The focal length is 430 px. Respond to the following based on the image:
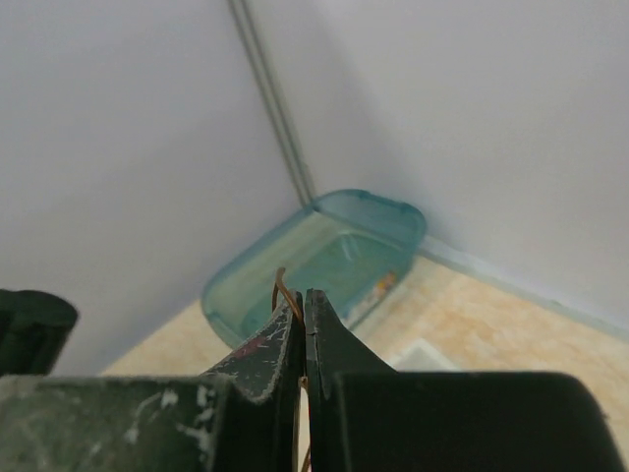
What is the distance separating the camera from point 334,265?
784 mm

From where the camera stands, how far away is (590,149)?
453 mm

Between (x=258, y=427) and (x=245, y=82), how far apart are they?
0.826m

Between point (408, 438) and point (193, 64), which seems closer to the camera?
point (408, 438)

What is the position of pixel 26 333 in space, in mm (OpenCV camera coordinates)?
(-237, 80, 347)

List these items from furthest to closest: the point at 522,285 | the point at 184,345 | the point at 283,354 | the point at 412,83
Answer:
the point at 184,345 → the point at 522,285 → the point at 412,83 → the point at 283,354

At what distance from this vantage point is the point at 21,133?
0.605m

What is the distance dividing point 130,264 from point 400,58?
1.856ft

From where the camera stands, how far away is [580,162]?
469 mm

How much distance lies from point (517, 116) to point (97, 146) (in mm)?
608

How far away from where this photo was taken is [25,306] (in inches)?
14.00

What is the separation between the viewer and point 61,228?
0.674 metres

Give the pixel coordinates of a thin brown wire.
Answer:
(280, 285)

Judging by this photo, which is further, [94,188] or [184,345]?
[184,345]

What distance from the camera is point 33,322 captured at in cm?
34.9

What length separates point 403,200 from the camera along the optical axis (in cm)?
74.7

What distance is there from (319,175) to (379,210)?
0.624 feet

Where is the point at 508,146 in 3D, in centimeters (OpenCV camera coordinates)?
(24.4, -11.3, 52.8)
